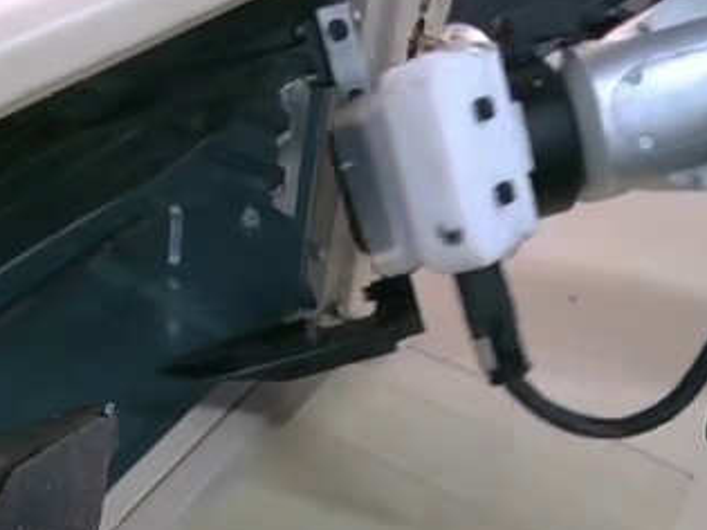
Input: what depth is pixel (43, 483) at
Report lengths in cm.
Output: 8.1
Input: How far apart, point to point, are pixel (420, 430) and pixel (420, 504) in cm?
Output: 3.7
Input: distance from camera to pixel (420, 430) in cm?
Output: 34.3
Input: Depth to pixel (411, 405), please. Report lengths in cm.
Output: 35.3
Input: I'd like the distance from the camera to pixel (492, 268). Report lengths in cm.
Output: 23.5
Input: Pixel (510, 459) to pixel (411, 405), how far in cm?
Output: 4.4
